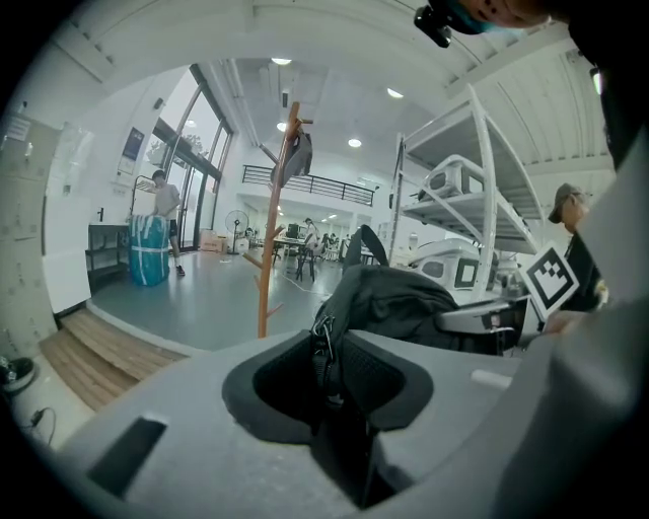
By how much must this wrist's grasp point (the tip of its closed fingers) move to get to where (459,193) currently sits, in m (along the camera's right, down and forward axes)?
(0.576, -0.329, 0.396)

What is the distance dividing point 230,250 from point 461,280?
528.8 centimetres

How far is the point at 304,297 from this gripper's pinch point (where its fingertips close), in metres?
2.151

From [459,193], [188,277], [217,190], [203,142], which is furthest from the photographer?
[217,190]

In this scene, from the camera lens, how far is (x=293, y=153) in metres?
0.502

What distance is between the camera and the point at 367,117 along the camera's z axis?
3552mm

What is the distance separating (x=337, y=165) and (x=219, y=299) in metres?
6.251

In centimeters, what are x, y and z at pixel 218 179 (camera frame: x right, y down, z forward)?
(-356.3, -259.4, 423.7)

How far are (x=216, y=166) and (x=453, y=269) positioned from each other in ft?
20.211

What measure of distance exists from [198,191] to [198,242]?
1517 millimetres

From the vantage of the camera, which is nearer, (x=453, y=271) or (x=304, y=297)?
(x=453, y=271)

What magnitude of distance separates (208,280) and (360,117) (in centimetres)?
566.9

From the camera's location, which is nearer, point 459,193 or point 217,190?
point 459,193

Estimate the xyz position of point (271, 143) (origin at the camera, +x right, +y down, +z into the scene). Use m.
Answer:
(-2.202, -4.705, 5.307)

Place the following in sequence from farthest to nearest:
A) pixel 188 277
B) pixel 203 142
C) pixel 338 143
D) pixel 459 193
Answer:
pixel 338 143 → pixel 203 142 → pixel 188 277 → pixel 459 193

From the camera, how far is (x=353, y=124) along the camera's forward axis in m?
3.978

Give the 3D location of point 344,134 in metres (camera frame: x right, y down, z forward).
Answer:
(0.696, -4.331, 4.537)

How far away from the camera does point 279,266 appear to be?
3878mm

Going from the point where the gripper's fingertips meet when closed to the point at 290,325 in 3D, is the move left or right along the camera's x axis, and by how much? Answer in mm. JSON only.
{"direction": "left", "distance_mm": 344}

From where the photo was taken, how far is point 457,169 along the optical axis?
1.629ft

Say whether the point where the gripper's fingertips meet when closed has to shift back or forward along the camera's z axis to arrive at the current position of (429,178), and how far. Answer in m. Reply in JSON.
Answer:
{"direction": "forward", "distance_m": 0.537}

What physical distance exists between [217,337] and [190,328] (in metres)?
0.287

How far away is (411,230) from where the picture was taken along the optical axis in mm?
4355

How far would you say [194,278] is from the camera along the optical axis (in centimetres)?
201.9

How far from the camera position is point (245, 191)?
534.8 cm

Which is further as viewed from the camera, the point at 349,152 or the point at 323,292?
the point at 349,152

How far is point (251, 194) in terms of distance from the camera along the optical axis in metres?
5.438
